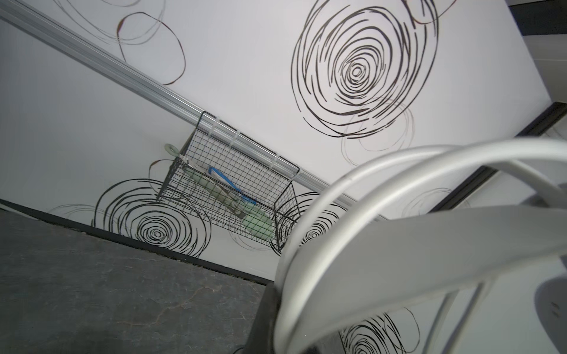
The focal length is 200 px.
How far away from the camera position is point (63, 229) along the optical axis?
0.49 metres

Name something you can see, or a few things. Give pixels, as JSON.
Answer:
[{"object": "blurred white headset", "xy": [399, 245]}]

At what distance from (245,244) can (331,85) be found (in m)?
0.53

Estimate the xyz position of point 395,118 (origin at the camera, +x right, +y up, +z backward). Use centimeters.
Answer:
(29.6, 14.9, -51.0)

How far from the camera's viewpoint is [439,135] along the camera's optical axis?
0.55 metres

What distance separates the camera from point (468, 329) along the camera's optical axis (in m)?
0.53

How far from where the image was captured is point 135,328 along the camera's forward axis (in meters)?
0.44

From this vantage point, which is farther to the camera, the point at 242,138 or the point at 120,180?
the point at 120,180

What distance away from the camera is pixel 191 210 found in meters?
0.59

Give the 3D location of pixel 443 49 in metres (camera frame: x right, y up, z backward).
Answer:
(0.361, 0.273, -0.440)

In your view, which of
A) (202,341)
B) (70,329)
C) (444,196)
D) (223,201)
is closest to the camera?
(223,201)

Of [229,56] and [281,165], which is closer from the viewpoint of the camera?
[229,56]

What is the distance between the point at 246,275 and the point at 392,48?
29.82 inches

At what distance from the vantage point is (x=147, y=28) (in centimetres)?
37.2

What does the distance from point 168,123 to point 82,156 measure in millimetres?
229

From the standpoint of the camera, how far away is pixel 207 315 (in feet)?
1.78

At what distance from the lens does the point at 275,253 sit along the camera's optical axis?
71.9 cm

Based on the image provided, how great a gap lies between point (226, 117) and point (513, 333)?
0.82 m
